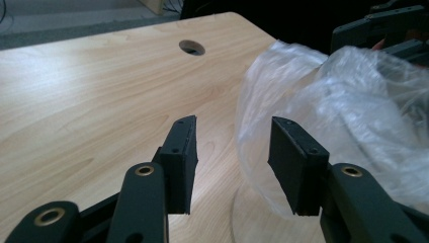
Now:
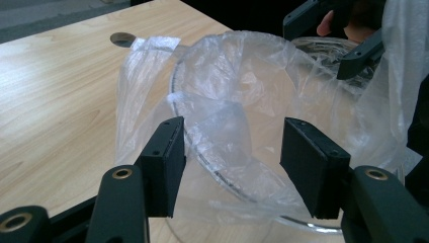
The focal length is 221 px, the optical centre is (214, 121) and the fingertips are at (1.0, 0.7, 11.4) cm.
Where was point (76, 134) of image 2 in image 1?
[145, 137]
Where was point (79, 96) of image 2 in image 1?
[149, 98]
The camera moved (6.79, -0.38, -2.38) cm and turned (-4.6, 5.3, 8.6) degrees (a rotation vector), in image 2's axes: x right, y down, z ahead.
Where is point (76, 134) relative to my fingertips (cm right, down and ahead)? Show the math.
Same point in image 1: (145, 137)
Lens distortion: small
With the camera's turn undone = (145, 137) rotated by (4.6, -5.3, -8.6) degrees = (124, 132)
Shift in x = 124 - 76 = 48 px
Pixels from centre = 124 - 214 = -90 px
Depth = (focal length * move right - pixels from centre * move ahead) / shift = (221 * 6.79 - (-90) * (-2.38)) / 48 = (1500.59 - 214.2) / 48 = 1286.39 / 48 = 26.8 cm
Right of the camera ~ -16.9 cm
Down from the camera ~ 1.5 cm
From the fingertips = (right, down, depth) - fingertips = (-16.9, 1.5, 26.8) - (1.0, 0.7, 11.4) = (-17.9, 0.8, 15.4) cm
Would closing now pinch that exact spot? no
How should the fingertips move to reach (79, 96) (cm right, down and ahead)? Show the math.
Same point in image 1: (149, 98)
Lens distortion: small
With the camera's turn undone = (149, 98) rotated by (4.6, -5.3, -8.6) degrees = (121, 91)
Shift in x = 121 - 79 = 42 px
Pixels from centre = 121 - 214 = -93 px
Depth = (focal length * move right - pixels from centre * move ahead) / shift = (221 * 6.79 - (-93) * (-2.38)) / 42 = (1500.59 - 221.34) / 42 = 1279.25 / 42 = 30.5 cm
Right of the camera ~ -18.9 cm
Down from the camera ~ -3.5 cm
From the fingertips = (right, down, depth) - fingertips = (-18.9, -3.5, 30.5) - (1.0, 0.7, 11.4) = (-19.9, -4.2, 19.1) cm
Would closing now pinch that exact spot? no
